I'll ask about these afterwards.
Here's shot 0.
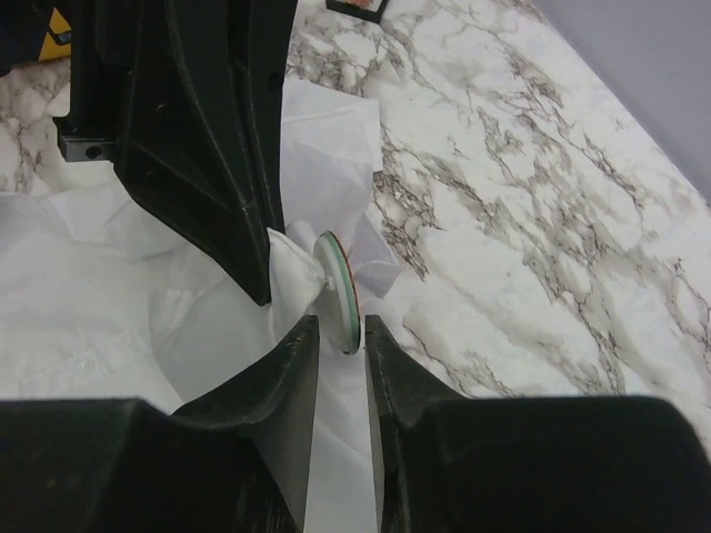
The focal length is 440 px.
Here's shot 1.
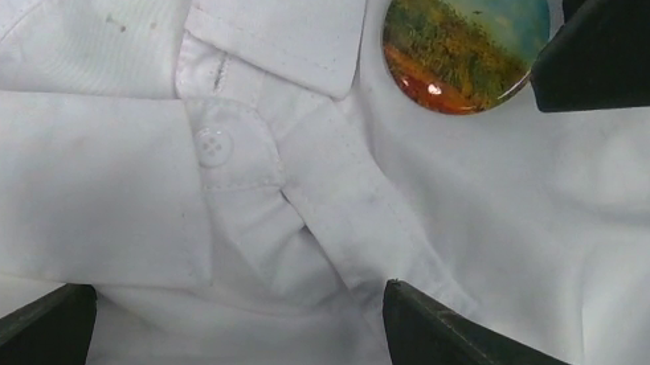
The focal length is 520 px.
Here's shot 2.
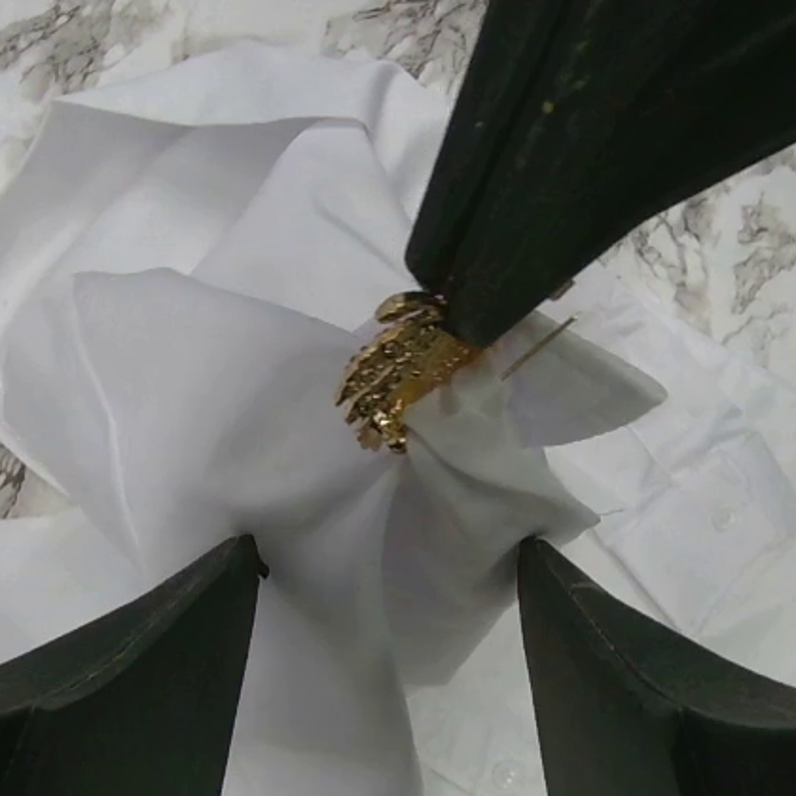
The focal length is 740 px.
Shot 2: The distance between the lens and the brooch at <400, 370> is 10.4 centimeters.
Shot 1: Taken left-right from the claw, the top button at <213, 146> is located 0.7 centimeters to the left.
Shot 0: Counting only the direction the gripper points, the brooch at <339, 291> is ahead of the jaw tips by 1.4 centimeters.
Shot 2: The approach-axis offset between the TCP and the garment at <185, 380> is 3.0 centimeters.
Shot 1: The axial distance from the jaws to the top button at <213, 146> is 3.4 centimeters.
